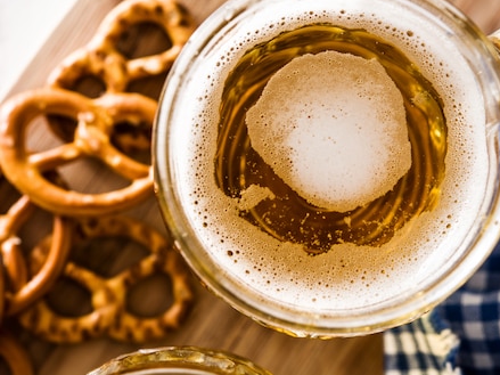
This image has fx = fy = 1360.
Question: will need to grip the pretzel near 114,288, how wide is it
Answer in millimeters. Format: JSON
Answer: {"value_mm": 51}

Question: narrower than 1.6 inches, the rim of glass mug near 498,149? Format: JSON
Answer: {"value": false}

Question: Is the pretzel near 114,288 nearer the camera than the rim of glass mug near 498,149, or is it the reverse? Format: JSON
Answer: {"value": "rim of glass mug"}

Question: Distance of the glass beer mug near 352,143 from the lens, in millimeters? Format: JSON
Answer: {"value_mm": 344}

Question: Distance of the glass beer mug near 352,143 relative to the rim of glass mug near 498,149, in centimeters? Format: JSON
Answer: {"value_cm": 3.7}

